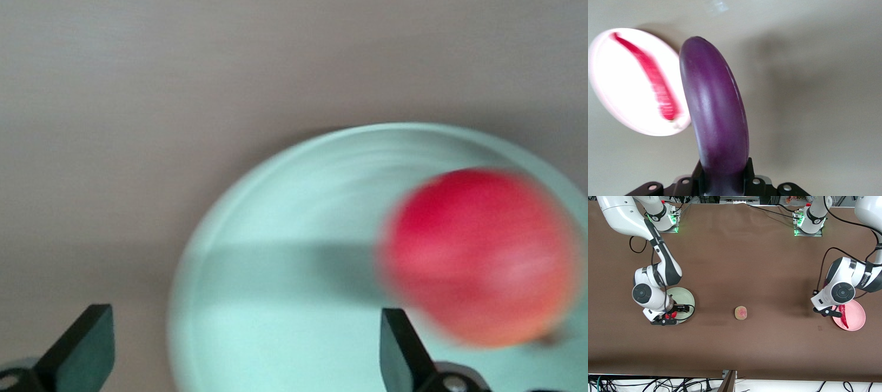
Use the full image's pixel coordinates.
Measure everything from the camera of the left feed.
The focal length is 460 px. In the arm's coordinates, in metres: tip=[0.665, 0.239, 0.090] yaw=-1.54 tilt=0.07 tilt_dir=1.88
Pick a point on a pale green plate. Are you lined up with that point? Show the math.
Pale green plate: at (290, 341)
Where the gripper would land: (270, 243)
Error right in the picture ≈ 0.010 m
Error up in the picture ≈ -0.057 m
Picture right, in the arm's axes = (cos(yaw), sin(yaw)) = (cos(-1.54), sin(-1.54)) = (0.031, -1.000)
Picture up, in the arm's axes = (-sin(yaw), cos(yaw)) = (1.000, 0.031)
Move = error right × picture right + error up × picture up = 0.010 × (0.031, -1.000) + (-0.057) × (1.000, 0.031) = (-0.057, -0.012) m
New position = tip + move = (0.665, 0.239) + (-0.057, -0.012) = (0.608, 0.227) m
Length of the move = √((-0.057)² + (-0.012)²) = 0.058 m
Lined up (within 0.02 m)? 0.058 ≥ 0.02, so no
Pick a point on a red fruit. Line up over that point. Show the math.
Red fruit: at (478, 257)
Where the gripper would land: (270, 243)
Error right in the picture ≈ 0.087 m
Error up in the picture ≈ 0.013 m, ignoring height (the point only appears below the landing spot because of the viewpoint)
Picture right, in the arm's axes = (cos(yaw), sin(yaw)) = (cos(-1.54), sin(-1.54)) = (0.031, -1.000)
Picture up, in the arm's axes = (-sin(yaw), cos(yaw)) = (1.000, 0.031)
Move = error right × picture right + error up × picture up = 0.087 × (0.031, -1.000) + 0.013 × (1.000, 0.031) = (0.016, -0.087) m
New position = tip + move = (0.665, 0.239) + (0.016, -0.087) = (0.681, 0.152) m
Length of the move = √(0.016² + (-0.087)²) = 0.088 m
Lined up already (within 0.02 m)? 0.088 ≥ 0.02, so no
